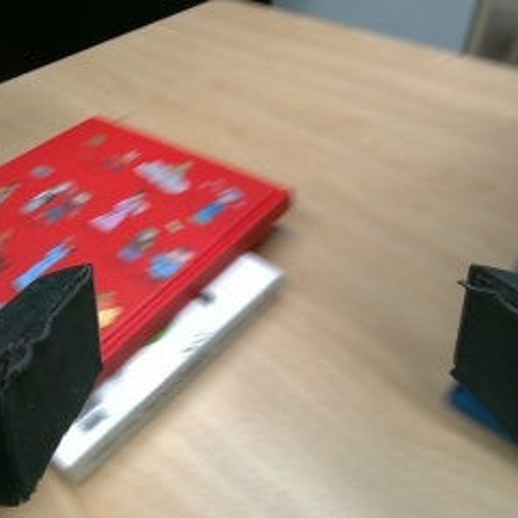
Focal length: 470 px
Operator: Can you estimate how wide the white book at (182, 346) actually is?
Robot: 0.9 inches
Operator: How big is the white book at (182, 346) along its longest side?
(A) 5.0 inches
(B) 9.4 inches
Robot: A
